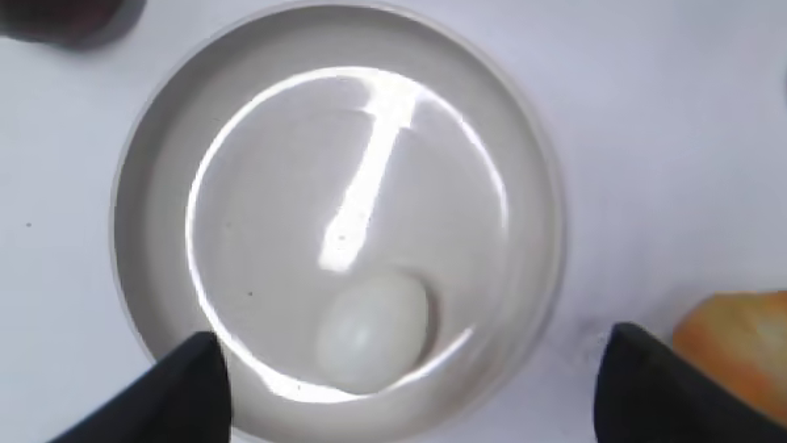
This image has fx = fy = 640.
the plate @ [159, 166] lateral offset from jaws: Left: 13 cm
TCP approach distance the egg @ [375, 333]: 14 cm
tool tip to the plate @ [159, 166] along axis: 22 cm
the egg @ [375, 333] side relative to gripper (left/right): Left
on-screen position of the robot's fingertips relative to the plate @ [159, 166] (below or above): Below
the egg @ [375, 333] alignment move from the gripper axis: Left: 2 cm; down: 8 cm
